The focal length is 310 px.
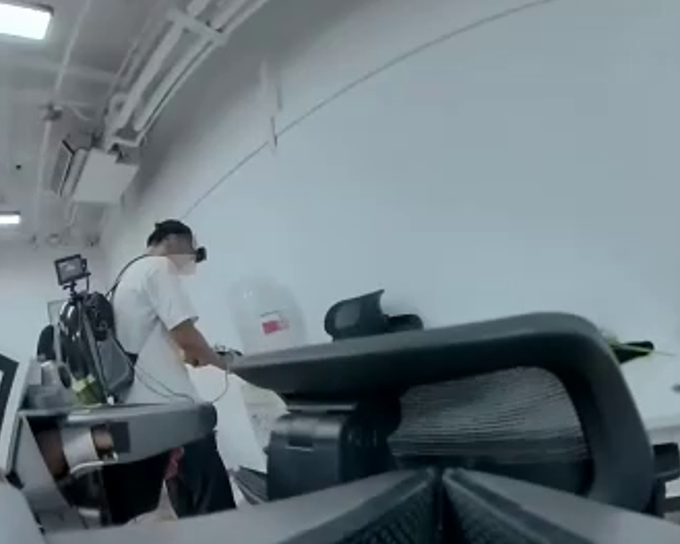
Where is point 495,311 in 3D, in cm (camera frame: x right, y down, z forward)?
(55.7, 13.8, 102.3)

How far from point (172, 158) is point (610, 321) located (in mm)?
3230

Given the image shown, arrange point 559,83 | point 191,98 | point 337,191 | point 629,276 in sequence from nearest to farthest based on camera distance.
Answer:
point 629,276
point 559,83
point 337,191
point 191,98

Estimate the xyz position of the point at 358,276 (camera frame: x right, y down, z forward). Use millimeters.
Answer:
(81, 18, 1412)

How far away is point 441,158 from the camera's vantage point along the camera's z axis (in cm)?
115.7

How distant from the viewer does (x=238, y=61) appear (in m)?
2.110

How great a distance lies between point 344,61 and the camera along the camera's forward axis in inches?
58.66

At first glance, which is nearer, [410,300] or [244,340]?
[410,300]

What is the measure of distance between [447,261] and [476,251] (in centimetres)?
12.2

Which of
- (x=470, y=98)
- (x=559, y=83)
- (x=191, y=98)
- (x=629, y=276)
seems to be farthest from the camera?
(x=191, y=98)

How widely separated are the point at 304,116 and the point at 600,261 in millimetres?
1551

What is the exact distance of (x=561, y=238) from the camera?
87.2 centimetres

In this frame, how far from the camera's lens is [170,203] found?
8.745 feet

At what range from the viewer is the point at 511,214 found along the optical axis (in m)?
0.984

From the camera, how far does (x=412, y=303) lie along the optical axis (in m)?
1.243

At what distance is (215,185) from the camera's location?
2.175 metres

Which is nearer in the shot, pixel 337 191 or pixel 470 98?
pixel 470 98

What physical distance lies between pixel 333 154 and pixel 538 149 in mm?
926

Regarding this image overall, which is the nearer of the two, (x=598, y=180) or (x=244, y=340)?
(x=598, y=180)

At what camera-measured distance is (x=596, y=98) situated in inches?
30.69

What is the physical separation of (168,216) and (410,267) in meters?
2.321

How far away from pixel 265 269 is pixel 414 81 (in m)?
1.224

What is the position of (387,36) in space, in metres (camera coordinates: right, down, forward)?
(0.154, -1.132, 1.334)
